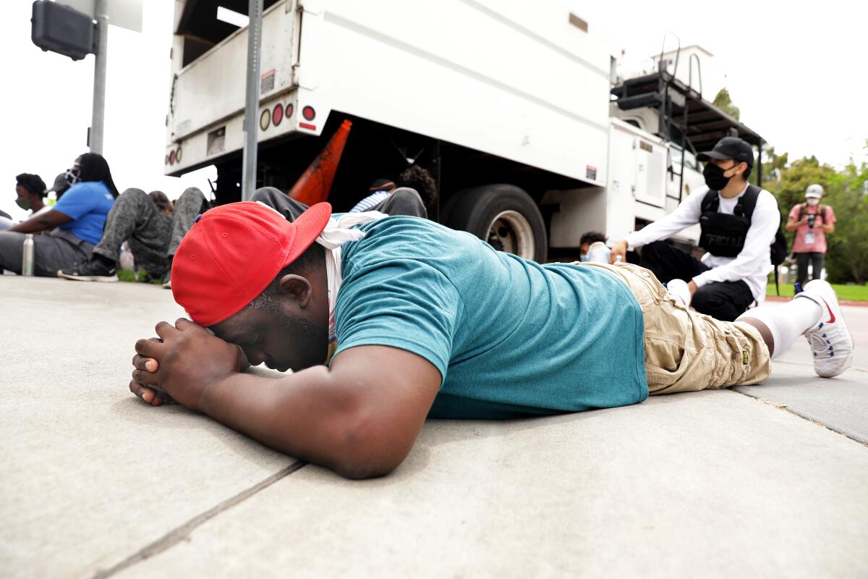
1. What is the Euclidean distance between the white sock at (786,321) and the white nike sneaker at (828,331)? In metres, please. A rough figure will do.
approx 0.22 m
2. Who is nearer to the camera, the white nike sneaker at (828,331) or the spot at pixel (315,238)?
Pretty sure it's the spot at pixel (315,238).
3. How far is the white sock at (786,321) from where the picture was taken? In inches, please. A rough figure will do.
74 in.
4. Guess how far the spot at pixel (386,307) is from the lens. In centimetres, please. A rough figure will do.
109 cm.
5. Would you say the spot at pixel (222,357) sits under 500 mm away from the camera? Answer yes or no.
No.
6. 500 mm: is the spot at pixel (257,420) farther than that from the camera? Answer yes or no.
Yes.
